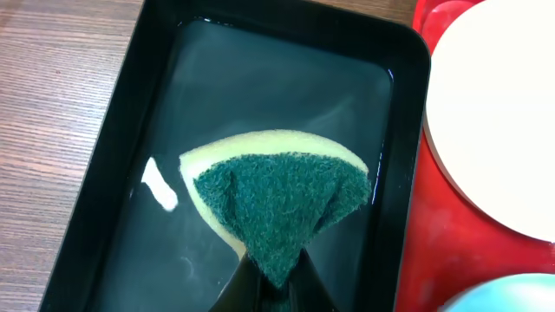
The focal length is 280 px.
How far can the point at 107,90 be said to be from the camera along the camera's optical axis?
20.9 cm

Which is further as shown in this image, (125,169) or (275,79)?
(275,79)

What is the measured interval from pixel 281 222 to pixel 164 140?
156 mm

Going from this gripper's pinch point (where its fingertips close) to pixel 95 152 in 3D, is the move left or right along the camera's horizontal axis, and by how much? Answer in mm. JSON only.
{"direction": "left", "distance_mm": 103}

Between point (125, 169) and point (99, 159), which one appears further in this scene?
point (125, 169)

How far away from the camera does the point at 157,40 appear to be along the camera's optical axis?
19.4cm

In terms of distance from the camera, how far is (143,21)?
0.576 feet

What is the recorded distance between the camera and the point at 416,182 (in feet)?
0.683

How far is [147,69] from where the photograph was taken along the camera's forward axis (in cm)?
19.1

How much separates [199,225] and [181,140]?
0.062m

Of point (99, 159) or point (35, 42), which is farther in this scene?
point (35, 42)

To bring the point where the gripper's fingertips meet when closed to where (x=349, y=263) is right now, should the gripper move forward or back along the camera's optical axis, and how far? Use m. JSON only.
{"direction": "forward", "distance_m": 0.101}

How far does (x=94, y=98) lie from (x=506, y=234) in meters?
0.322

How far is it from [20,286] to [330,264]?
0.682ft

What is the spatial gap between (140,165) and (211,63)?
91 mm

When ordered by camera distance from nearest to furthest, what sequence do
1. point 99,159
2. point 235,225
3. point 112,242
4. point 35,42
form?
point 235,225, point 99,159, point 112,242, point 35,42

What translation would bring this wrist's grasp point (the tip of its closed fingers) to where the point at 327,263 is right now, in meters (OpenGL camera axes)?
(0.035, -0.040, -0.101)

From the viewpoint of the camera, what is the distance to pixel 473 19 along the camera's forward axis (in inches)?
8.41

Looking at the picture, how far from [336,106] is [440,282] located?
14.7 cm

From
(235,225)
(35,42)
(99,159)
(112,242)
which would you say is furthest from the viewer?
(35,42)

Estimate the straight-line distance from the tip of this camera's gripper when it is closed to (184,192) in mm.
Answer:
122

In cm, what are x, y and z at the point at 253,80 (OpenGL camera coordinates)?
(-1.9, 5.8, -21.3)

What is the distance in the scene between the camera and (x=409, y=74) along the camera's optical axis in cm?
20.0

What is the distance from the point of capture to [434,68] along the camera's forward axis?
20.9 centimetres

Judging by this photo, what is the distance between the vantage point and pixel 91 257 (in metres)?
0.174

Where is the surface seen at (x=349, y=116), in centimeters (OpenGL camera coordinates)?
(5.3, 3.1, -21.3)

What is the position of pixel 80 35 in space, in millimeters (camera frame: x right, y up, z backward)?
(-153, 93, -214)
